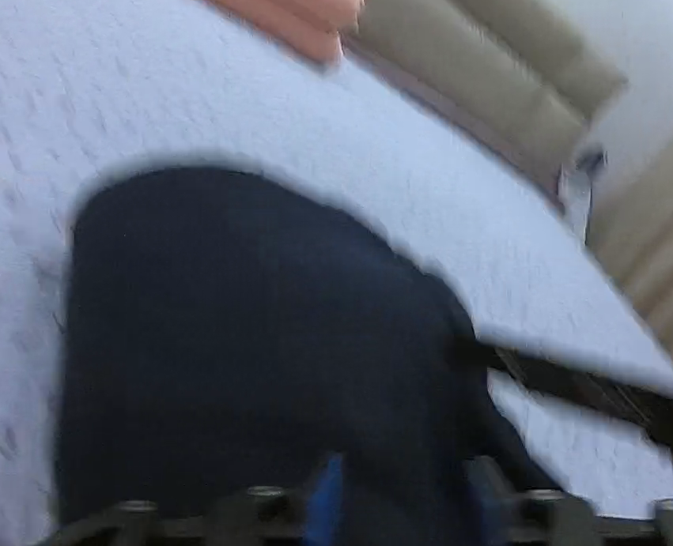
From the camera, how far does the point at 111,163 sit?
416mm

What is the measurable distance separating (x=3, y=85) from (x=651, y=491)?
755mm

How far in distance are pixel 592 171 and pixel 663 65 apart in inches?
23.56

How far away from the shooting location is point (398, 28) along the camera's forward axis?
1791mm

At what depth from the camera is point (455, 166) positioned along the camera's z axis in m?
1.36

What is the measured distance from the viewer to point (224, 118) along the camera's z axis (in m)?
0.64

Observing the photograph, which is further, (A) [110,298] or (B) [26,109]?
(B) [26,109]

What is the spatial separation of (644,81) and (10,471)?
2661mm

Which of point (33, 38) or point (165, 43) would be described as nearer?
point (33, 38)

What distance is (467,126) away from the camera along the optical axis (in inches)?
78.98

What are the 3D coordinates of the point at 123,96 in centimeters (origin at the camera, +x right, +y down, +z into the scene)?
(-20.4, -16.9, 52.3)

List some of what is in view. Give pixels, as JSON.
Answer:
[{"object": "dark navy garment", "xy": [247, 333]}]

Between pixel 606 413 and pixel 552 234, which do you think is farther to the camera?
pixel 552 234

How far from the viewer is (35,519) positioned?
7.26 inches

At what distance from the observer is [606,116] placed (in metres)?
2.33

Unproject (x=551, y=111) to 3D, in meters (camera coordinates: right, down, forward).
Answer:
(0.791, -0.620, 2.074)

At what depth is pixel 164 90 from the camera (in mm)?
602

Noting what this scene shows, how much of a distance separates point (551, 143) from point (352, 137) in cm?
144.8
